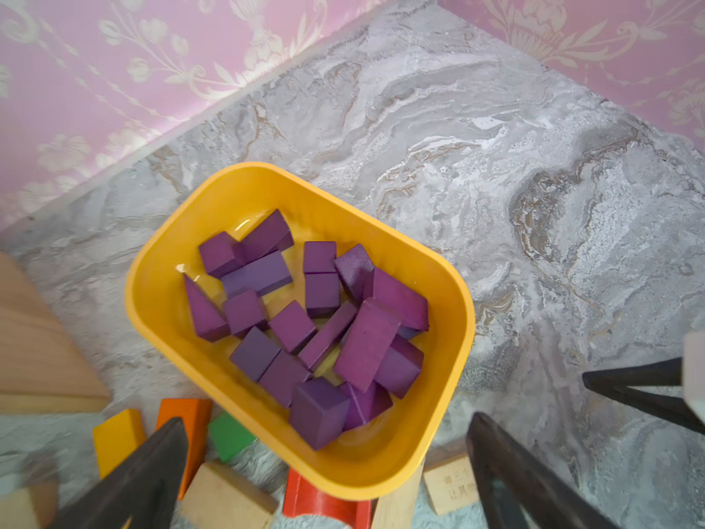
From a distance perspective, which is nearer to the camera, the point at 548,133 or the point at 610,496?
the point at 610,496

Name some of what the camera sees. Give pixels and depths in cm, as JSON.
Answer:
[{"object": "yellow-orange storage bin", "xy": [154, 292], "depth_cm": 22.9}]

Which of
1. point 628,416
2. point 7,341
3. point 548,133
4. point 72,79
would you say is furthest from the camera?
point 548,133

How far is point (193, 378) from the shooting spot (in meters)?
0.19

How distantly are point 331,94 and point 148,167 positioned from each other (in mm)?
247

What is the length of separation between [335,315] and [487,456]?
0.17m

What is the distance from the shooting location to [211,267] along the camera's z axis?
0.26 metres

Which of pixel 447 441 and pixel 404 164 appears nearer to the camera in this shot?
pixel 447 441

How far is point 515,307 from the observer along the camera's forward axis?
28.6 centimetres

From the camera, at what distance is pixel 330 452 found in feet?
0.69

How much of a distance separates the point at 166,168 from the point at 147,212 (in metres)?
0.06

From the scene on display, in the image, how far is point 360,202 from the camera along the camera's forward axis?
32.5 centimetres

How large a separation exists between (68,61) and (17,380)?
283mm

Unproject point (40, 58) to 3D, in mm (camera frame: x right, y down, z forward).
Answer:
(-294, -181, 252)

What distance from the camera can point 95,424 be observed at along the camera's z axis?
0.761 ft

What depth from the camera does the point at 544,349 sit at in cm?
27.2

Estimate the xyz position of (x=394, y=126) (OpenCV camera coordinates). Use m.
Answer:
(0.050, -0.160, 0.370)

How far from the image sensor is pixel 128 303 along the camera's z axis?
20.5 centimetres
